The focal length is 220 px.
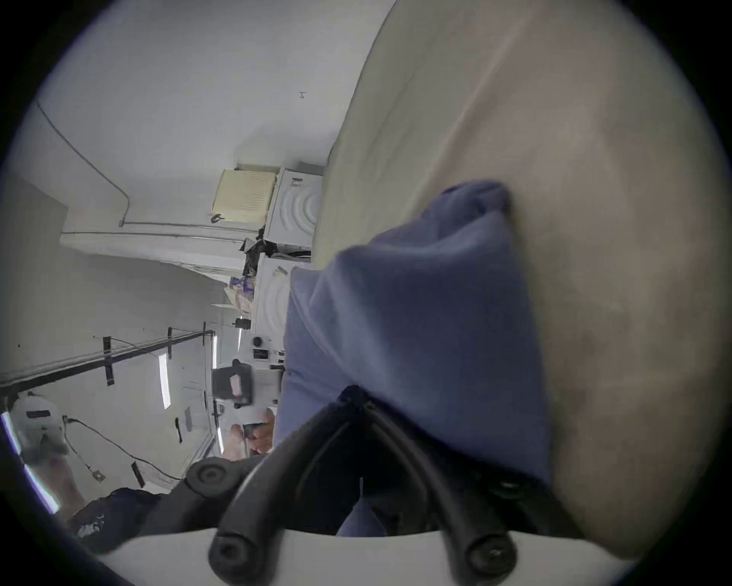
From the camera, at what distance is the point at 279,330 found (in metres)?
1.229

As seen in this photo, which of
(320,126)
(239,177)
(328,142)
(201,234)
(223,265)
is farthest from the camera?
(223,265)

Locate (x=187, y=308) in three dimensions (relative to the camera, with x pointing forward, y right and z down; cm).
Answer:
(431.6, -456.3, 39.3)

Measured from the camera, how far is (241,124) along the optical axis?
93.6 centimetres

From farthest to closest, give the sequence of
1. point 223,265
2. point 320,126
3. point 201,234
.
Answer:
point 223,265 > point 201,234 > point 320,126

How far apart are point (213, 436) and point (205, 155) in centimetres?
697.7

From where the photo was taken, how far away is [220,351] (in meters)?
5.178

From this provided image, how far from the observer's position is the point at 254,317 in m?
1.193

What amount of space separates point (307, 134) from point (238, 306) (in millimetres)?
1269

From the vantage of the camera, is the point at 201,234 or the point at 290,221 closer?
the point at 290,221

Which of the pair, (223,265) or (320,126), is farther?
(223,265)

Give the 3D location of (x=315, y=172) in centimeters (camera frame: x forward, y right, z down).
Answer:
(151.7, -40.1, -95.9)

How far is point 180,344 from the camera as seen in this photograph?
159.01 inches

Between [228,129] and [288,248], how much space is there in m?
0.950

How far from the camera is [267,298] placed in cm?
122.3

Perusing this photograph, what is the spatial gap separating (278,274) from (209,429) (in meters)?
6.643

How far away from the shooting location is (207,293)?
4.983 m

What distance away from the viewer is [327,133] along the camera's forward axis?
3.563ft

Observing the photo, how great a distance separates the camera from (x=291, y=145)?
1.201 m

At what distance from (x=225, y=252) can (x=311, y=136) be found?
149.4cm

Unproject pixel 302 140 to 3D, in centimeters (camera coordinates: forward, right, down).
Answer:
(115.3, -41.4, -100.4)

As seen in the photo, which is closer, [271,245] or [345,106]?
[345,106]
